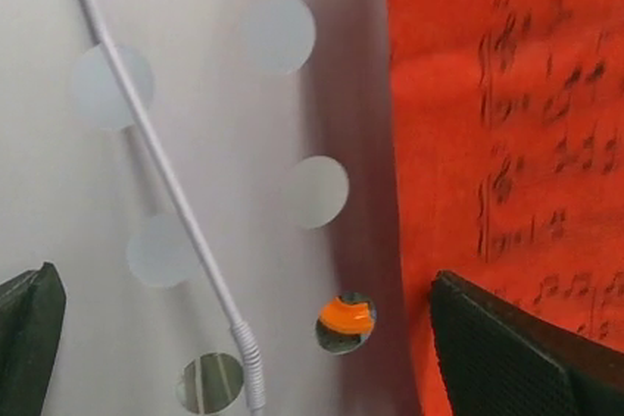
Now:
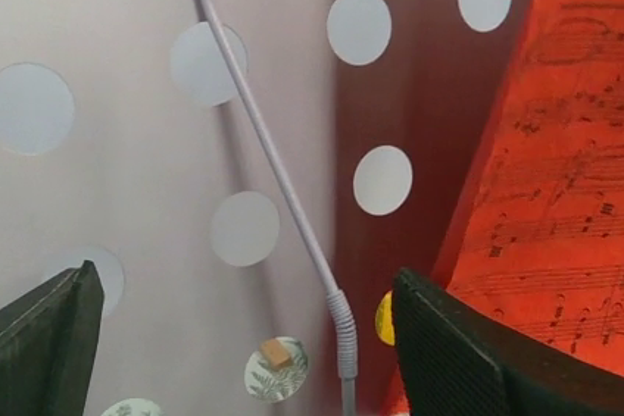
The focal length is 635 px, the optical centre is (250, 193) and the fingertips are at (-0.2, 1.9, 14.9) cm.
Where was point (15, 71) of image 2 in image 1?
out of view
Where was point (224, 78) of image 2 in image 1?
[127, 102]
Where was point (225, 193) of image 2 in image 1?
[139, 216]
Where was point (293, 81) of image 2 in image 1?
[205, 99]
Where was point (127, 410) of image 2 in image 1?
out of view
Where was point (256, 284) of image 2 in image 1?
[179, 305]
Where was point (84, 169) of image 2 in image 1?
out of view
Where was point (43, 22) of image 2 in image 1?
out of view
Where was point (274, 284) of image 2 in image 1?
[197, 305]
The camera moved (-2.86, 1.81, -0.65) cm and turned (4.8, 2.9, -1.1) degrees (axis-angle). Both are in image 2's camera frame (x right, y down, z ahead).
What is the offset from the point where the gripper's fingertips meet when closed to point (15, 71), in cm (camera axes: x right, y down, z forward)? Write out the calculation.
In image 1: out of view, so can't triangulate
Depth by eye ≈ 13.3 cm
Right of the camera = (x − centre x) × depth / focal length = (15 − 250) × 13.3 / 635 = -4.9 cm
Down from the camera = (y − centre y) × depth / focal length = (71 − 193) × 13.3 / 635 = -2.6 cm
Offset = (right, down, depth) − fingertips = (-4.9, -2.6, 13.3) − (-0.2, 1.9, 14.9) = (-4.7, -4.5, -1.6) cm
Between the fingers? no
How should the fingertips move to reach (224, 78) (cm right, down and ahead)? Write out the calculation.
In image 1: (127, 102)
Lens distortion: small
With the camera's turn undone = (127, 102) rotated by (-4.8, -2.9, 1.1) degrees = (96, 152)
Disparity in x = 96 − 224 = -128 px
Pixels from centre = 96 − 250 = -154 px
Depth = (focal length × move right − pixels from centre × move ahead) / disparity = (635 × (-2.86) − (-154) × (-0.65)) / (-128) = (-1816.1 − 100.1) / (-128) = -1916.2 / (-128) = 15.0 cm
Right of the camera = (x − centre x) × depth / focal length = (224 − 250) × 15.0 / 635 = -0.6 cm
Down from the camera = (y − centre y) × depth / focal length = (78 − 193) × 15.0 / 635 = -2.7 cm
Offset = (right, down, depth) − fingertips = (-0.6, -2.7, 15.0) − (-0.2, 1.9, 14.9) = (-0.4, -4.6, 0.1) cm
Between the fingers? no
